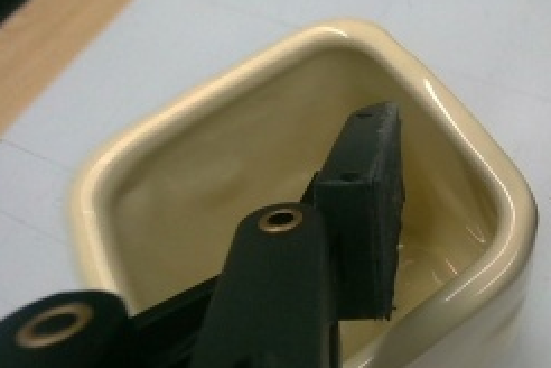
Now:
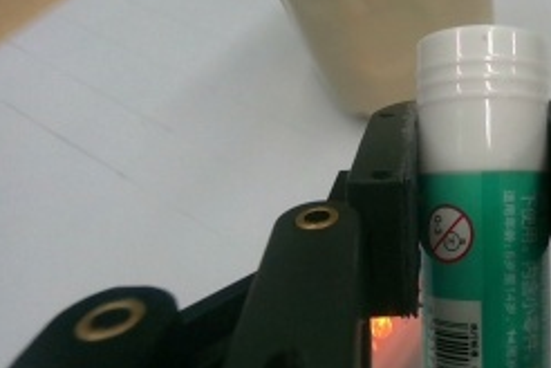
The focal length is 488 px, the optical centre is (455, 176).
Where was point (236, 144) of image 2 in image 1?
out of view
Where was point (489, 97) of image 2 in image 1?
out of view
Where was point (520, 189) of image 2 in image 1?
moved
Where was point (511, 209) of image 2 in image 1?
moved
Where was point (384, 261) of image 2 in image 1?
on the gripper
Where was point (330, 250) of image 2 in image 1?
on the gripper
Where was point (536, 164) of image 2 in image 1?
moved
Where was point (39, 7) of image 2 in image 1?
out of view
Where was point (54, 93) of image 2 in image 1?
out of view
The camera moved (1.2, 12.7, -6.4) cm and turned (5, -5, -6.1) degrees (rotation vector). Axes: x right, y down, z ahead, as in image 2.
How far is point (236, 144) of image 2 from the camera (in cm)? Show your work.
Same point in image 1: out of view, so can't triangulate
Depth ≈ 23.4 cm
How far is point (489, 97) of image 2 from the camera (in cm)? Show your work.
Same point in image 1: out of view, so can't triangulate
Depth ≈ 7.7 cm
